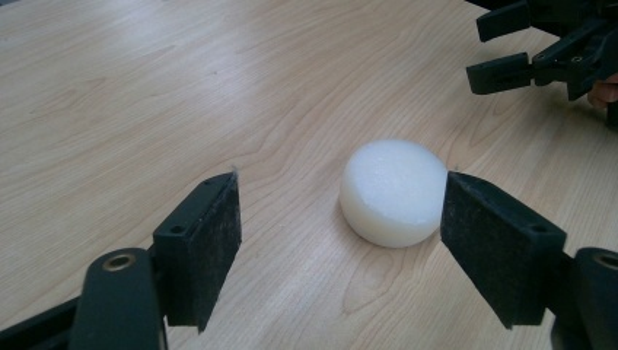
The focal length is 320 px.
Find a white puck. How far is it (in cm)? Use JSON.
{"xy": [394, 191], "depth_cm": 17.5}
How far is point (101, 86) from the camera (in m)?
0.271
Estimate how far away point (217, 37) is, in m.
0.322
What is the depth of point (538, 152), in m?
0.246
